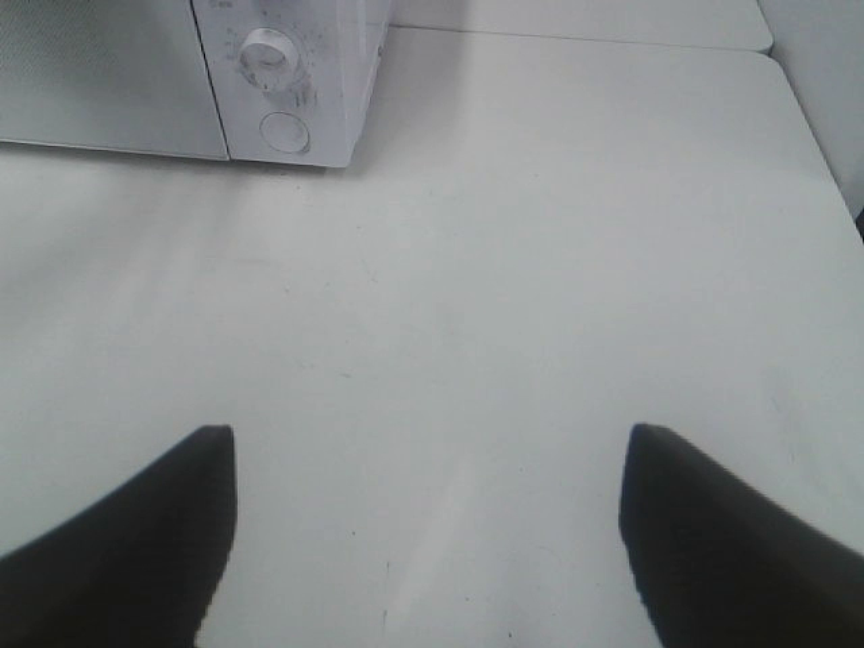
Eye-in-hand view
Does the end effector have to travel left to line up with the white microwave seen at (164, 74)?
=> Yes.
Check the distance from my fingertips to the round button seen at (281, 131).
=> Around 42.2 cm.
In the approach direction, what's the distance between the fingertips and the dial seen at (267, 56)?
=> Around 36.0 cm.
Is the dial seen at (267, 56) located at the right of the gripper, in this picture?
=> No.
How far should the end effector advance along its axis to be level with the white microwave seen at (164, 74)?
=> Around 39.7 cm.
